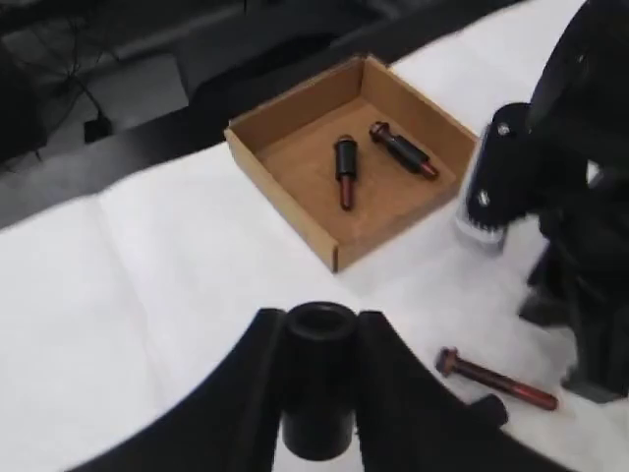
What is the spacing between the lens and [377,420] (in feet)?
0.290

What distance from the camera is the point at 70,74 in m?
1.689

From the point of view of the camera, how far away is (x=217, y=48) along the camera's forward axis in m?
1.019

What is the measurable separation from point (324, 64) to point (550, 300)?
1.067 ft

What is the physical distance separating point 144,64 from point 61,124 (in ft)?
1.163

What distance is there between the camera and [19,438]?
0.295 meters

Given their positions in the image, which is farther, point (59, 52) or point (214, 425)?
point (59, 52)

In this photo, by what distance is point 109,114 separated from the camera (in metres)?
1.570

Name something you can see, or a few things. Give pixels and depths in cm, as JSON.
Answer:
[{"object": "black sleeve", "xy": [316, 384], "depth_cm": 10.6}, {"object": "cardboard box", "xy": [286, 167], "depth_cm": 41.8}]

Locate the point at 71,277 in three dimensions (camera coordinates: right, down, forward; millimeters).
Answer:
(-181, 47, 363)

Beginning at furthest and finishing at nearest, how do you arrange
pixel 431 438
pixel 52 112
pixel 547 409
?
pixel 52 112
pixel 547 409
pixel 431 438

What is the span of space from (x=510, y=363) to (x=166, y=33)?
179.8 centimetres

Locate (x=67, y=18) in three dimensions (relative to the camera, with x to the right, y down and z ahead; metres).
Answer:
(-0.936, -0.744, 1.851)

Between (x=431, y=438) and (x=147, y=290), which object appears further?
(x=147, y=290)

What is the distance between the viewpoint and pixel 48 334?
1.102 feet

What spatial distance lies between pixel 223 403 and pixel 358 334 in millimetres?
40

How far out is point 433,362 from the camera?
12.36 inches

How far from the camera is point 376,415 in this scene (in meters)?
0.088
